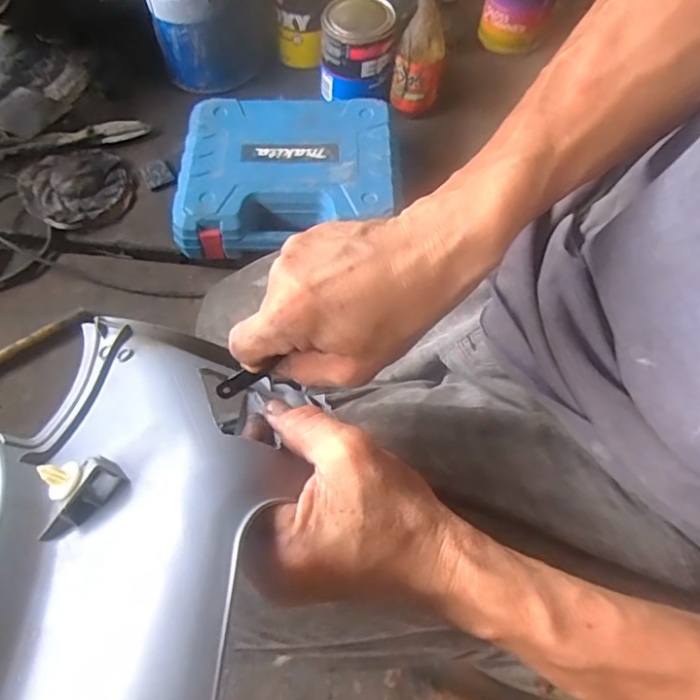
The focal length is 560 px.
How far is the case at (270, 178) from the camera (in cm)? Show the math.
Edge pixels: (177, 178), (396, 178)
Real size ≈ 29.8 cm
Size in pixels = 396 - 177 = 219 px
Depth = focal length × real size / size in pixels = 560 × 29.8 / 219 = 76.2 cm
